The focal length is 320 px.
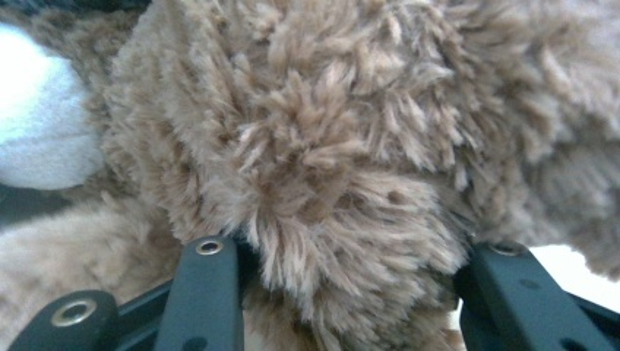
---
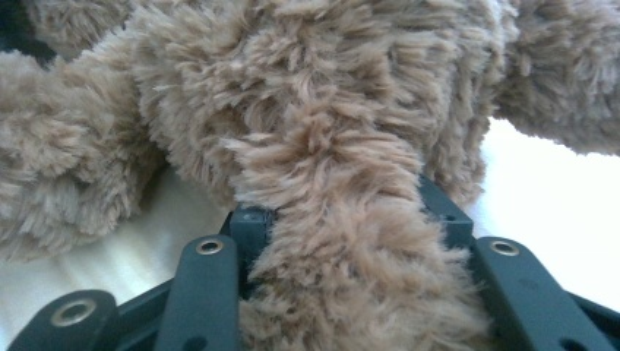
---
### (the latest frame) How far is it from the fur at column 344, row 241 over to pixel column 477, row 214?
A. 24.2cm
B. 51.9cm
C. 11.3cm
C

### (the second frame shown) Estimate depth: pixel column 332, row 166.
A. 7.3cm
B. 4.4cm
A

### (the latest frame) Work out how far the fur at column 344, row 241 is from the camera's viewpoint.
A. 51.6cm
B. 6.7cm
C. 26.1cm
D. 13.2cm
B

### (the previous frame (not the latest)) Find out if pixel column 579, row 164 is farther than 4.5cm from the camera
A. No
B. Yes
B

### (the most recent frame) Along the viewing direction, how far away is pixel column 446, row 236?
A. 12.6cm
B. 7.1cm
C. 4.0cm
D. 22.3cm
B

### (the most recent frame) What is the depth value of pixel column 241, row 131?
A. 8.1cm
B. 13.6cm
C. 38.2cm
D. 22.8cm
A

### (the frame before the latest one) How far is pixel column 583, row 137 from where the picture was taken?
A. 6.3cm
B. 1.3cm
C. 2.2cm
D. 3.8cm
A

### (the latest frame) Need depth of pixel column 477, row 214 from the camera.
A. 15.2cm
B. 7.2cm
A

